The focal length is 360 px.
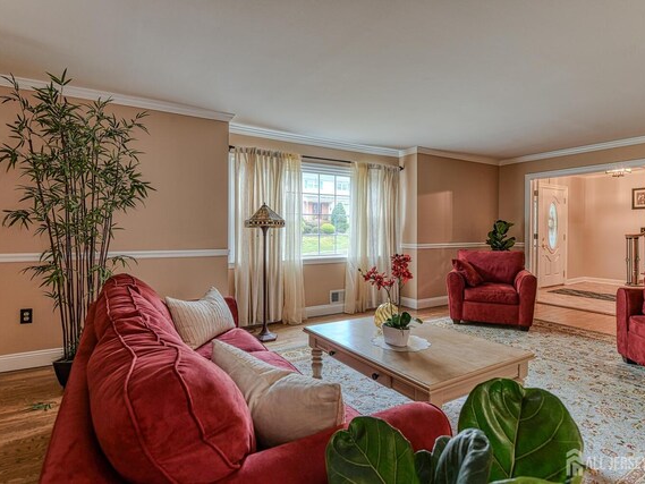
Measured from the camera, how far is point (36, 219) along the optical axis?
2.73 meters

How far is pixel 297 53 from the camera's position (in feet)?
8.15

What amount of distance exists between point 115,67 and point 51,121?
61 centimetres

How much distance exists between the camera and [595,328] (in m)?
4.21

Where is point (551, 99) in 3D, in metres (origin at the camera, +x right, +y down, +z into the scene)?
(2.09, -1.30, 3.28)

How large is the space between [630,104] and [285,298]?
408cm

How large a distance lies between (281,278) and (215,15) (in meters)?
2.92

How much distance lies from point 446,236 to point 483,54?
3.52 metres

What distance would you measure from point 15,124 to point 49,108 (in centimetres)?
78

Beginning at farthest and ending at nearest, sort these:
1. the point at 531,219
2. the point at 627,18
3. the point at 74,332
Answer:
the point at 531,219 > the point at 74,332 > the point at 627,18

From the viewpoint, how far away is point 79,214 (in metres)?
2.70

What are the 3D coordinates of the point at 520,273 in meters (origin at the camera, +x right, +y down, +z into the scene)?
(2.37, 0.38, 4.30)

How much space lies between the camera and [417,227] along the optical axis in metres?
5.33

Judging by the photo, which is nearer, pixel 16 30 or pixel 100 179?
pixel 16 30

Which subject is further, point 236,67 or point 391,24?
point 236,67

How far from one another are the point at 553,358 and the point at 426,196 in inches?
112

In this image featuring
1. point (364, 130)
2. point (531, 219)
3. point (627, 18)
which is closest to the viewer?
point (627, 18)

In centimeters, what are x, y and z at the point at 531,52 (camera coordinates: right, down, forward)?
(141, -128, 243)

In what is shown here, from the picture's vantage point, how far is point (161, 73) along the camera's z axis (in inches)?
110

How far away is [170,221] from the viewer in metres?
3.55

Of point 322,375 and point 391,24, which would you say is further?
point 322,375

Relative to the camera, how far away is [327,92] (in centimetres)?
316

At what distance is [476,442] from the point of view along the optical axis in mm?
543
